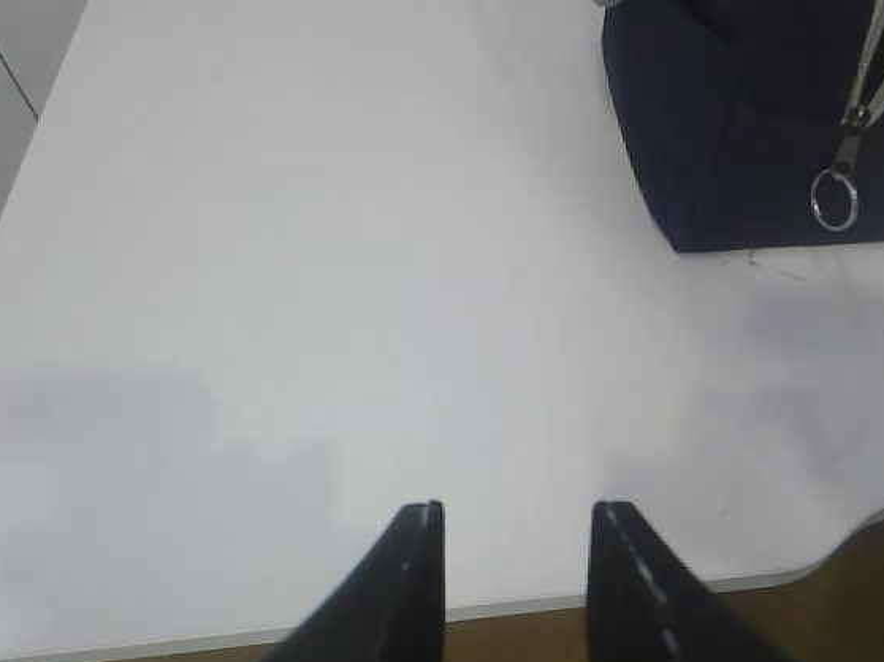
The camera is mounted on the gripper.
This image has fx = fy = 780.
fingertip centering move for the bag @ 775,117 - 12.3 cm to the right, then 4.7 cm up.
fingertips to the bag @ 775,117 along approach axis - 28.3 cm.
